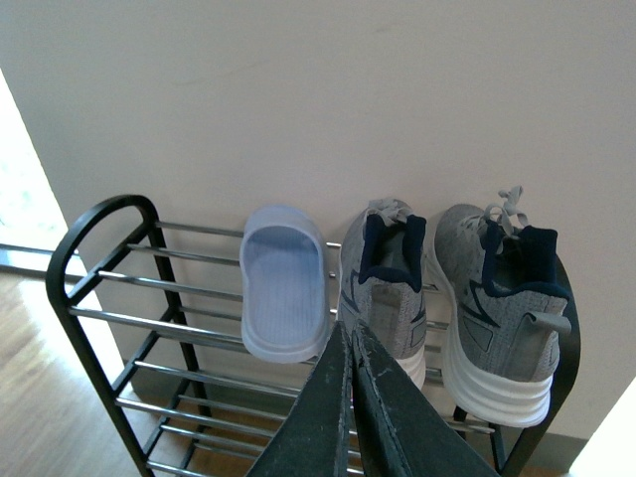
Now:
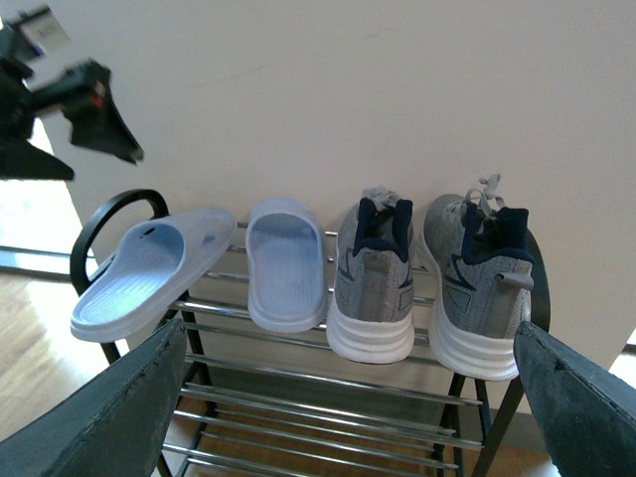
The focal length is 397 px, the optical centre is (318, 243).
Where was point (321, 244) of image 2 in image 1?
[322, 260]
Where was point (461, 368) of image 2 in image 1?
[479, 411]
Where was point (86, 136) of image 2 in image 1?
moved
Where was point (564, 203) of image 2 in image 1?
[587, 215]
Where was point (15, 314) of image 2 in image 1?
[5, 315]
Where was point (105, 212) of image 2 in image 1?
[87, 221]
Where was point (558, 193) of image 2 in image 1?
[581, 204]
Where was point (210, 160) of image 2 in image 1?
[203, 164]
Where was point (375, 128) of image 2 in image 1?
[382, 132]
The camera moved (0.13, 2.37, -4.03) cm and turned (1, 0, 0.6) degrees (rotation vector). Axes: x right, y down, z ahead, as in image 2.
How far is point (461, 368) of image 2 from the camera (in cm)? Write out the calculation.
In image 1: (479, 411)
Lens distortion: small
With the camera's turn undone = (479, 411) rotated by (-1, 0, -0.6) degrees = (482, 418)
Parallax in y = 418 - 368 = 50 px
Pixels from centre = 418 - 243 = 175 px
Depth = (focal length × move down - pixels from centre × move ahead) / parallax = (397 × 2.37 - 175 × (-4.03)) / 50 = (940.89 - (-705.25)) / 50 = 1646.14 / 50 = 32.9 cm
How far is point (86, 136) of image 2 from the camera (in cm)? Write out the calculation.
In image 1: it moved, so can't triangulate
Depth ≈ 33.5 cm
